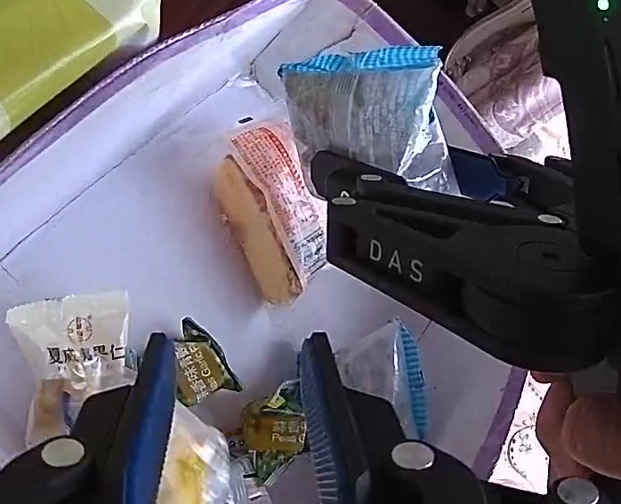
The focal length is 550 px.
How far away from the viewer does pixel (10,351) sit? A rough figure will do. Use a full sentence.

Looking through the camera, pixel (10,351) is about 0.25 m away.

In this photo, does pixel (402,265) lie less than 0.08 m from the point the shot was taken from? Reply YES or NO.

NO

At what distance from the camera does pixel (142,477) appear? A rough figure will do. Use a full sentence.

The depth at pixel (142,477) is 0.08 m.

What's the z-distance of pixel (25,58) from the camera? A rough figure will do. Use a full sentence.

The depth of pixel (25,58) is 0.16 m.

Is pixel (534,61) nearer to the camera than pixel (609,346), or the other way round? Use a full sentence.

Of pixel (609,346) and pixel (534,61), the lower depth value goes to pixel (609,346).

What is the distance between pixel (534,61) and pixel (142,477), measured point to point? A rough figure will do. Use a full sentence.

Between pixel (534,61) and pixel (142,477), the distance is 1.18 m.

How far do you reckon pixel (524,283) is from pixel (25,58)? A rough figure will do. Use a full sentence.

The actual distance between pixel (524,283) and pixel (25,58) is close to 0.17 m.

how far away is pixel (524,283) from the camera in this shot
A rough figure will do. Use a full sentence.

Pixel (524,283) sits 0.11 m from the camera.

